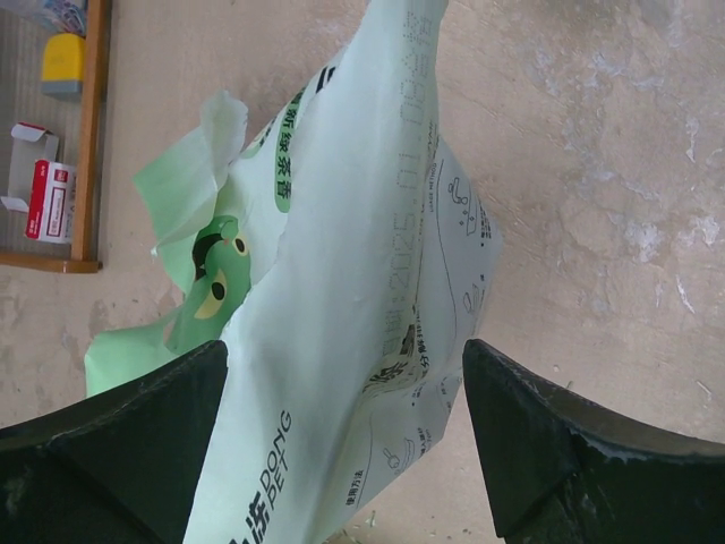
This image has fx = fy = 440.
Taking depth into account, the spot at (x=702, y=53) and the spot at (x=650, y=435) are 10 inches apart.
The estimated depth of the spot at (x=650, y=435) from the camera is 3 inches.
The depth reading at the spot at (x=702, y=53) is 9 inches.
